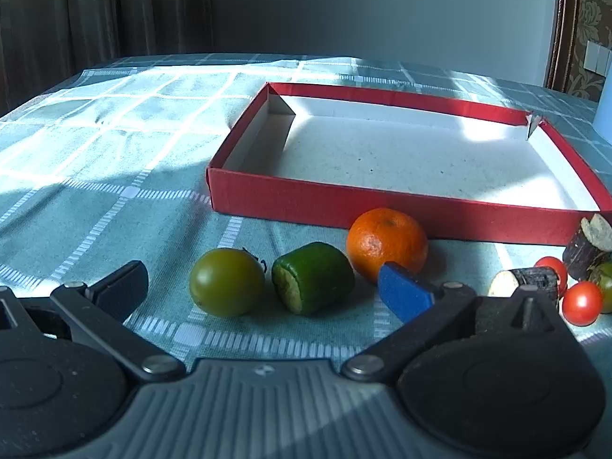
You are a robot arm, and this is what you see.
Operator: If the green tomato near <226, 288> were moved to the other side of the mandarin near <387, 241>, which way would it travel in the picture, right or left?
Robot: Right
Operator: Splitting the image with a vertical line between the green tomato near <226, 288> and the mandarin near <387, 241>, is the green tomato near <226, 288> in the right or left part?
Robot: Left
